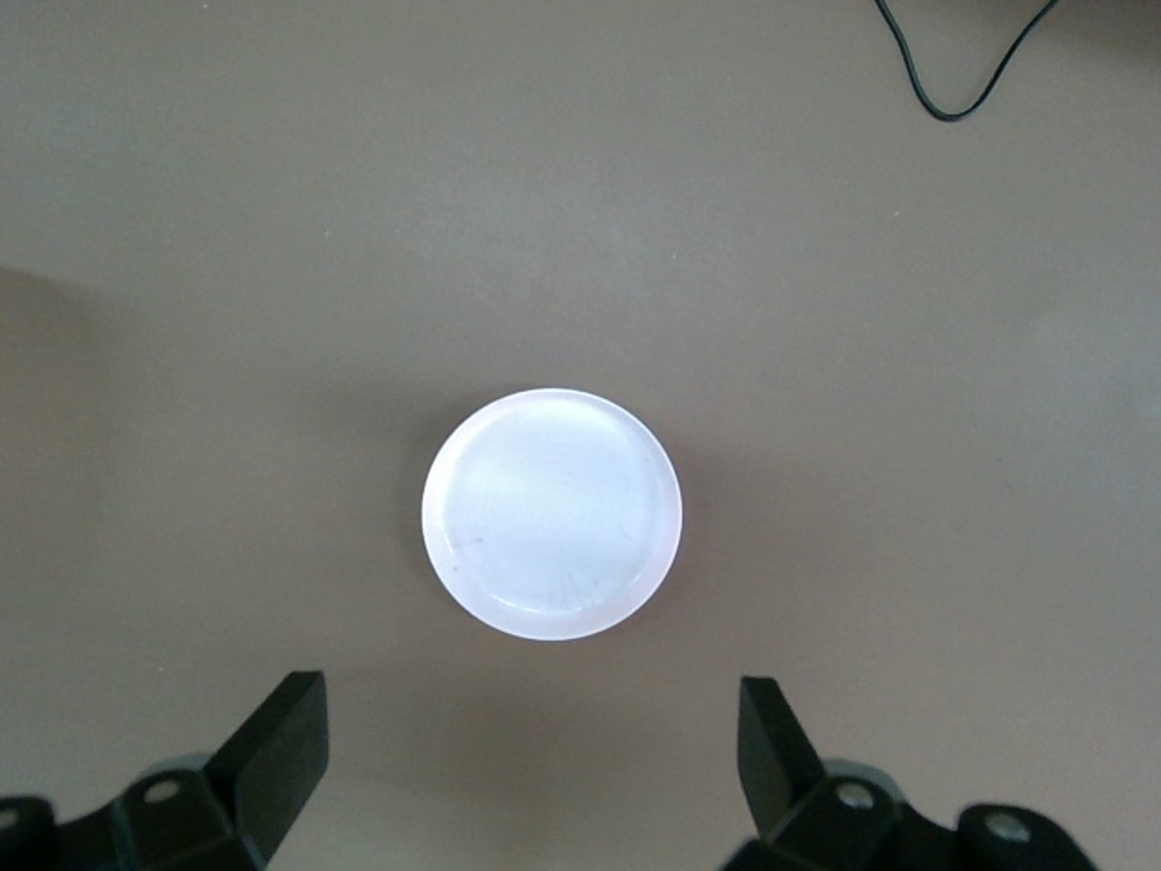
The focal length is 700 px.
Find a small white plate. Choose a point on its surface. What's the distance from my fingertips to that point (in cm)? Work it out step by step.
Where the fingertips would meet: pixel (538, 694), depth ≈ 16.4 cm
Small white plate: pixel (550, 494), depth ≈ 51.2 cm
Forward = object depth - fingertip depth = 51.2 - 16.4 = 34.8 cm
Right of the fingertips ≈ -1.4 cm
Down from the fingertips ≈ -1.9 cm
Total distance = √(forward² + right² + down²) = √(34.8² + (-1.4)² + (-1.9)²) = 34.9 cm
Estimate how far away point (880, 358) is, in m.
0.506
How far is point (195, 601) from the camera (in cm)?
52.1
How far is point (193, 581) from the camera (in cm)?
51.8
